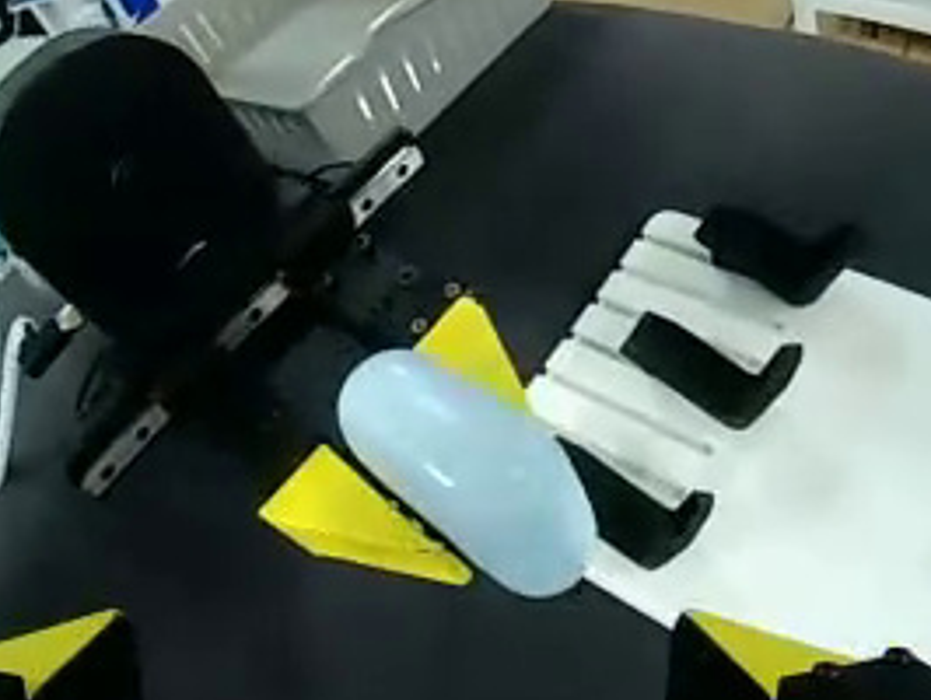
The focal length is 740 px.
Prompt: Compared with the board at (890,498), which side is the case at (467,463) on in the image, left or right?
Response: left

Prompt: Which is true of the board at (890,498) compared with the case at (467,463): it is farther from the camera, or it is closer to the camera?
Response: farther

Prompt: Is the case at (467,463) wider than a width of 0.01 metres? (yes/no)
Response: yes

